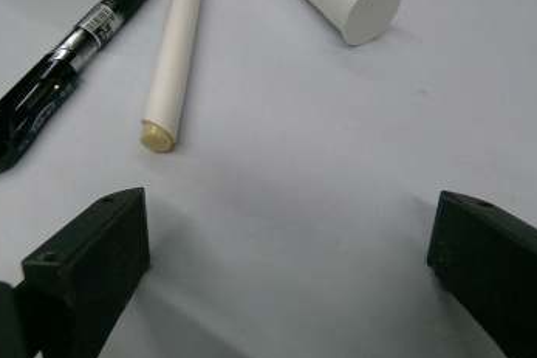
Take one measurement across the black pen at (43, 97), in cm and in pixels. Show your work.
Physical size: about 1.5 cm
Edge pixels: (24, 78), (54, 109)
Size in the image = sqrt((54 - 24)^2 + (109 - 78)^2) = 43 px
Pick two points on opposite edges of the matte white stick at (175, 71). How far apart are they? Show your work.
Physical size: about 1.1 cm
Edge pixels: (155, 68), (187, 74)
Size in the image = sqrt((187 - 155)^2 + (74 - 68)^2) = 33 px
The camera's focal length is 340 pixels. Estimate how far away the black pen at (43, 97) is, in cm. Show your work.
Depth = focal length * physical size / size in the image = 340 * 1.5 / 43 = 11.9 cm
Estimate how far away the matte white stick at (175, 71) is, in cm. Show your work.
Depth = focal length * physical size / size in the image = 340 * 1.1 / 33 = 11.3 cm
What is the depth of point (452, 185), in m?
0.112
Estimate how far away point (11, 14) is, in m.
0.154
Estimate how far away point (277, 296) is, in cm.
9.5
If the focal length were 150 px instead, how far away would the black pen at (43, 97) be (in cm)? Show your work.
Depth = focal length * physical size / size in the image = 150 * 1.5 / 43 = 5.2 cm
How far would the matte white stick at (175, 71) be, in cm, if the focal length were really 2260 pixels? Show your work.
Depth = focal length * physical size / size in the image = 2260 * 1.1 / 33 = 75.3 cm
